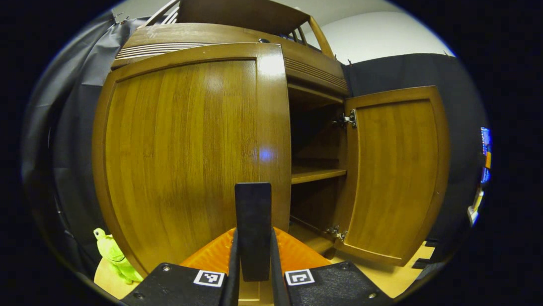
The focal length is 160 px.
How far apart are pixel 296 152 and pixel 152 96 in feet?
1.73

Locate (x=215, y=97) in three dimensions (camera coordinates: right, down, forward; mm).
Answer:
(-63, -75, 167)

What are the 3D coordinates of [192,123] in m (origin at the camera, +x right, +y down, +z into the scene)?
(-0.088, -0.039, 0.160)

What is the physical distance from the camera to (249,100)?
0.17 m

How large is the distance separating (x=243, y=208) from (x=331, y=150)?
1.291 ft

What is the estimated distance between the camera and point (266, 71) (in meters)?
0.18

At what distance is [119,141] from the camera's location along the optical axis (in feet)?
0.43

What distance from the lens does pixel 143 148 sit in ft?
0.47

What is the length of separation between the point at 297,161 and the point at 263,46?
48.0 centimetres

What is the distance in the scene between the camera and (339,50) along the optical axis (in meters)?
1.14

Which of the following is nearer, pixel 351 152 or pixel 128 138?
pixel 128 138

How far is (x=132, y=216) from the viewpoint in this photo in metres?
0.13

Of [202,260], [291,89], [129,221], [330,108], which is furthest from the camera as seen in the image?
[330,108]

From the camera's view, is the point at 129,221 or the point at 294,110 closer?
the point at 129,221

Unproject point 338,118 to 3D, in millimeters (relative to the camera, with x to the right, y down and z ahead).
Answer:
(192, -113, 418)

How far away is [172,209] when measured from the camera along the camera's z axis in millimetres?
152

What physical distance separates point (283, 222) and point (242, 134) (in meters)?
0.12

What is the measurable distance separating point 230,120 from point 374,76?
139.0cm

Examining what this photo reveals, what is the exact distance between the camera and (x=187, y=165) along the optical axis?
0.521ft

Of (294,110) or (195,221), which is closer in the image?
(195,221)

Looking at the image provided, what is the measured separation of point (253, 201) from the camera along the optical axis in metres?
0.12

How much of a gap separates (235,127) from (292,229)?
1.751 ft

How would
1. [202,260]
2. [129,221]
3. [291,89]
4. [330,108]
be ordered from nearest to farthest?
[202,260], [129,221], [291,89], [330,108]
